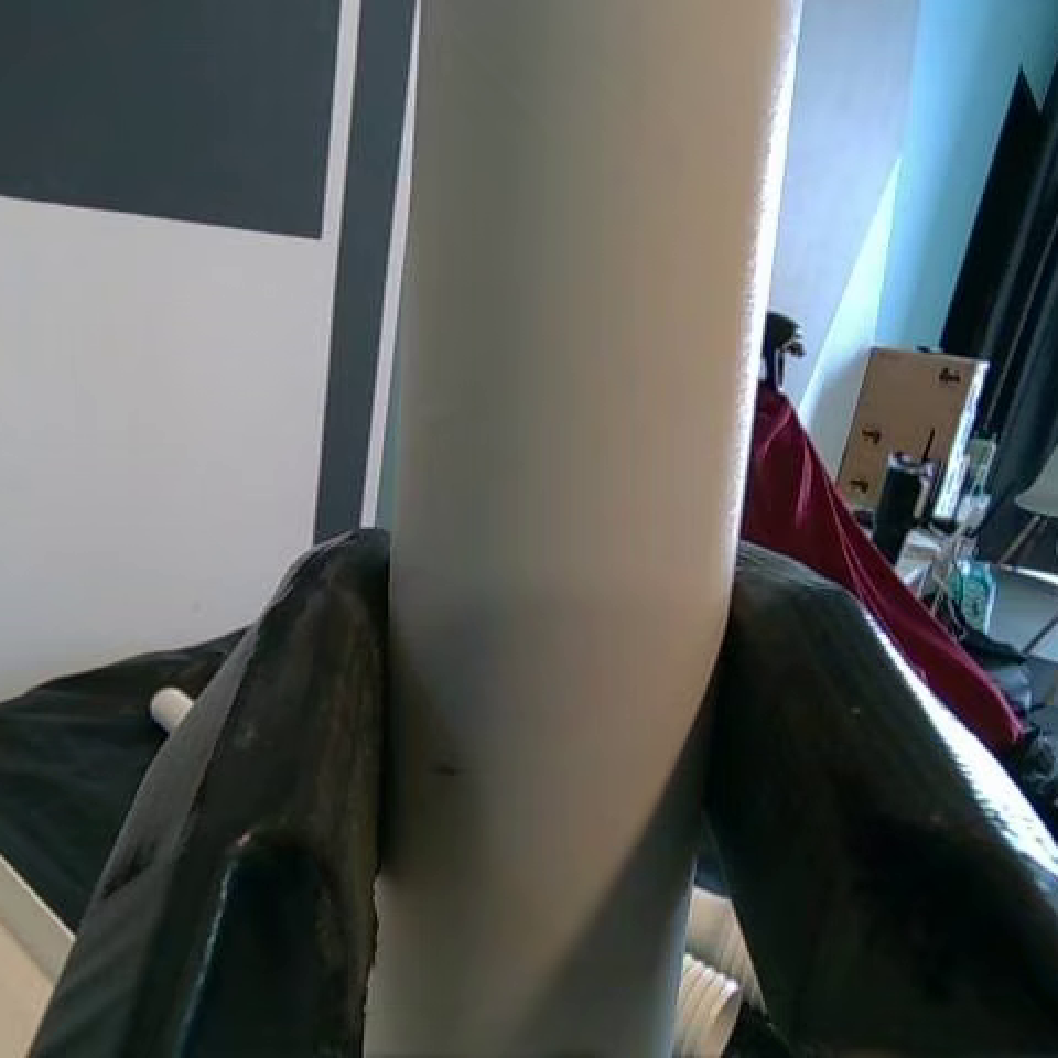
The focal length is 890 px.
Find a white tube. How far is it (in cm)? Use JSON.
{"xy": [598, 137], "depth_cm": 6.6}
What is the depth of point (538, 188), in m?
0.068
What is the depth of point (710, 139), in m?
0.067
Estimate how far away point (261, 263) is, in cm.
79.0
